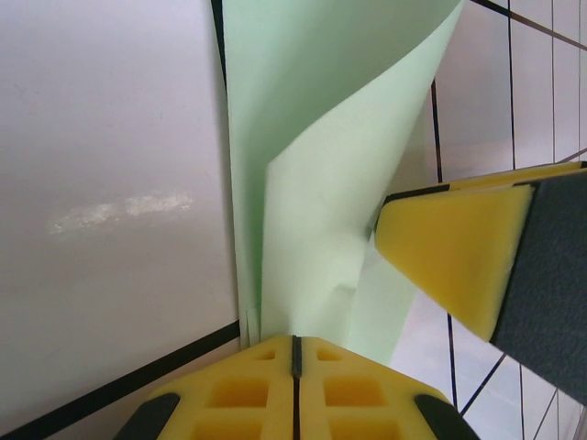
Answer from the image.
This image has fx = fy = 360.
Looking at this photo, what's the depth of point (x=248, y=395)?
0.073 metres

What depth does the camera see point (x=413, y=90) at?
0.136 metres

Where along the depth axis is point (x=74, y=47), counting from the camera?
0.062 metres

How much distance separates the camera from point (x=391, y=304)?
0.132 metres

